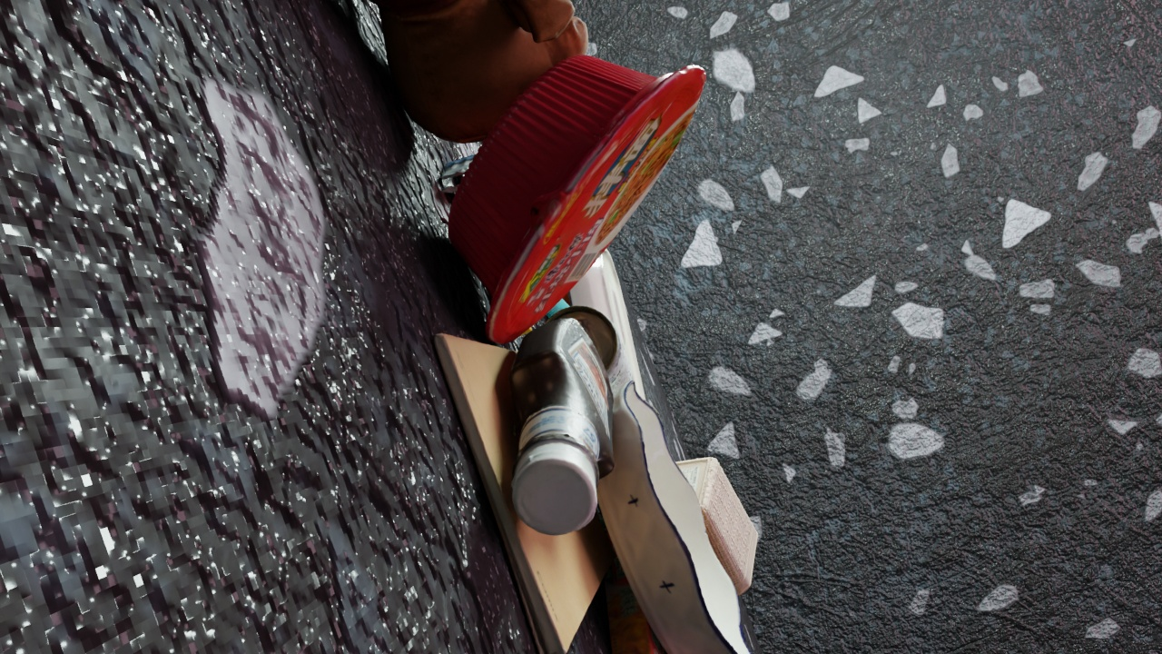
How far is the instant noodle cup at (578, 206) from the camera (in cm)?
48.2
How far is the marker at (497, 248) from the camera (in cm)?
55.5
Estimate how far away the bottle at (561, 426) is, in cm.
43.9
